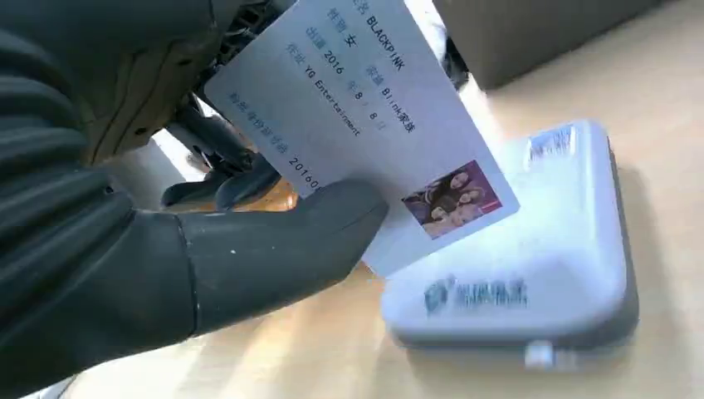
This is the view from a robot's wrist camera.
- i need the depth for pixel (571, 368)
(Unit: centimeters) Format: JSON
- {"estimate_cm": 12.0}
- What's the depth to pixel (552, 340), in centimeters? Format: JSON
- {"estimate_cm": 11.7}
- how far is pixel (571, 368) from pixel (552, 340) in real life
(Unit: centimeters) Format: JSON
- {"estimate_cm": 1.4}
